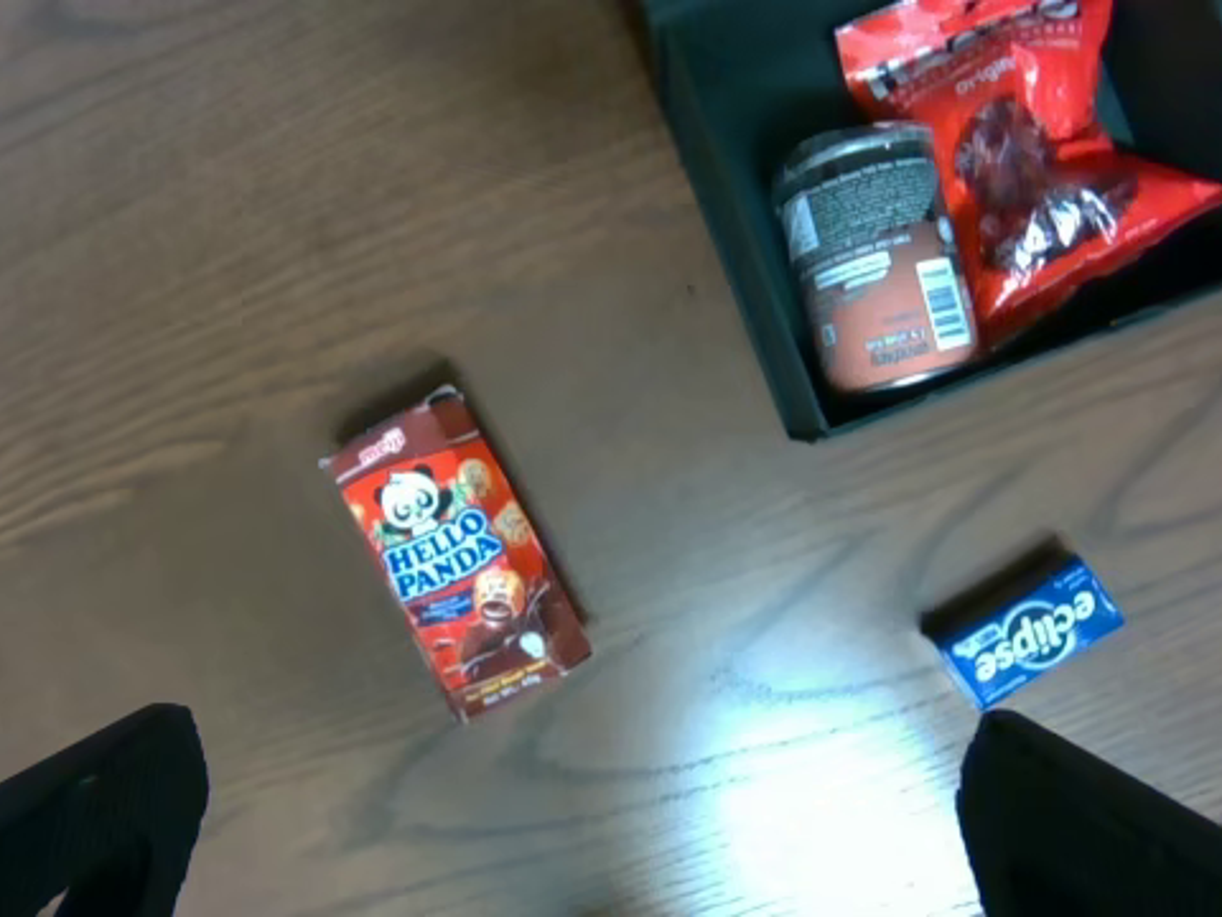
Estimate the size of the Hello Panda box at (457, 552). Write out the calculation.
True size: about 14.0 cm
Endpoints: (388, 422), (529, 687)
Size in the image = sqrt((529 - 388)^2 + (687 - 422)^2) = 300 px
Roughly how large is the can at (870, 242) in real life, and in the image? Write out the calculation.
True size: about 10.6 cm
Endpoints: (844, 131), (905, 386)
Size in the image = sqrt((905 - 844)^2 + (386 - 131)^2) = 262 px
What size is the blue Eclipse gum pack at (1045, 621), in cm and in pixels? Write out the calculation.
True size: about 7.9 cm
Endpoints: (953, 676), (1104, 586)
Size in the image = sqrt((1104 - 953)^2 + (676 - 586)^2) = 176 px
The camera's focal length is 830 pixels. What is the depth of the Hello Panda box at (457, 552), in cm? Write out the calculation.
Distance = focal length * true size / size in the image = 830 * 14.0 / 300 = 38.7 cm
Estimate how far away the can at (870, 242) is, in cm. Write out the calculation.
Distance = focal length * true size / size in the image = 830 * 10.6 / 262 = 33.6 cm
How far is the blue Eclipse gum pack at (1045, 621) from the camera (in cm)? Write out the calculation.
Distance = focal length * true size / size in the image = 830 * 7.9 / 176 = 37.3 cm
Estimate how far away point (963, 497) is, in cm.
40.1
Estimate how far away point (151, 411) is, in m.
0.450
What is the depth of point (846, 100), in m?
0.395
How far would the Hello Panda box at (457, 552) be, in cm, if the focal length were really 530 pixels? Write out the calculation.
Distance = focal length * true size / size in the image = 530 * 14.0 / 300 = 24.7 cm
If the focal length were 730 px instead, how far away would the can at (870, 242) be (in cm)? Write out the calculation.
Distance = focal length * true size / size in the image = 730 * 10.6 / 262 = 29.5 cm
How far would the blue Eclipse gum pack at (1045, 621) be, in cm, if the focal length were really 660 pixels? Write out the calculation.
Distance = focal length * true size / size in the image = 660 * 7.9 / 176 = 29.6 cm
